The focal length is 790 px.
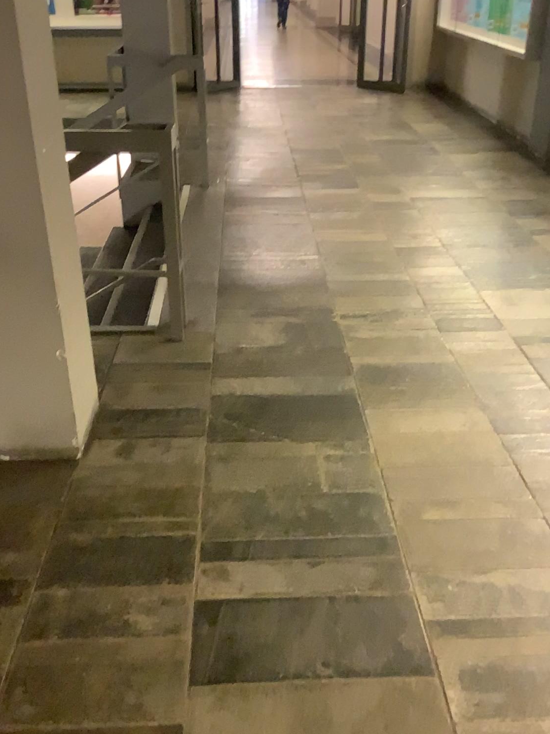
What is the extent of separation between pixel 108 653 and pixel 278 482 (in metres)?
0.83

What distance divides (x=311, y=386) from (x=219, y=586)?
3.88ft

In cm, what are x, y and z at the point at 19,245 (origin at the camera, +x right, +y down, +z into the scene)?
(-75, -36, 233)

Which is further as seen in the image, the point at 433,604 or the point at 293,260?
the point at 293,260

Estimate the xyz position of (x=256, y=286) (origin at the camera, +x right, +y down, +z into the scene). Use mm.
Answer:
(-96, -420, 4123)

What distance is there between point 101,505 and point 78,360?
1.73 feet

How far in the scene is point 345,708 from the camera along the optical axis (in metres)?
1.73

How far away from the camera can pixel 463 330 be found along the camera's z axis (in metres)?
3.62

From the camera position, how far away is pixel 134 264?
469 cm

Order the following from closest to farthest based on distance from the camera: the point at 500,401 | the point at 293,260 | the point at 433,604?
1. the point at 433,604
2. the point at 500,401
3. the point at 293,260

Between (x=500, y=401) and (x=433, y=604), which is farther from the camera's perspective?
(x=500, y=401)

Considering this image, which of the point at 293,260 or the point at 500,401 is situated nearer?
the point at 500,401

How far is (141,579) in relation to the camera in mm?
2127

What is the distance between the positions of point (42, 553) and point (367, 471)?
3.44 feet

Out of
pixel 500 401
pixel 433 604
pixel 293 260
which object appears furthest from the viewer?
pixel 293 260

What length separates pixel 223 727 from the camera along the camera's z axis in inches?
66.6

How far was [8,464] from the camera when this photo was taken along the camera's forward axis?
2.61m

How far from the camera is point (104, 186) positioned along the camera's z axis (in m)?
2.80

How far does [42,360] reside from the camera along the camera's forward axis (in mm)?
2539

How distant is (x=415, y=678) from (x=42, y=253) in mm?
1604

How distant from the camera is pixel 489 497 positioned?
8.10 ft

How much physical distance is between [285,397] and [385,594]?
3.65ft

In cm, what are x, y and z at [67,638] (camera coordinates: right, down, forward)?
(-51, 67, 193)
